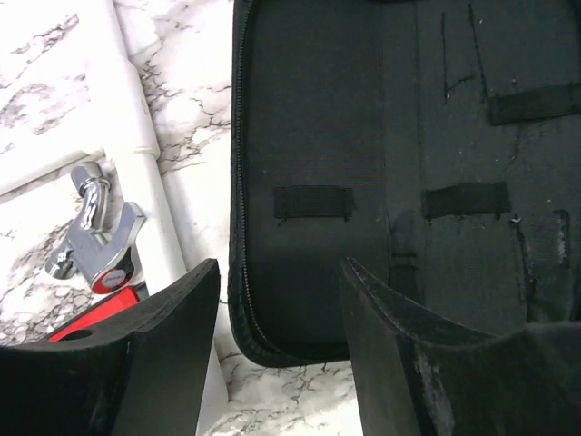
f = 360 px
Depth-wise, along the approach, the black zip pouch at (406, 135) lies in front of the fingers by 89mm.
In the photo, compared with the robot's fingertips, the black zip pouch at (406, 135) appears higher.
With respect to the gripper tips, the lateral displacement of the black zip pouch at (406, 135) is 73mm right.
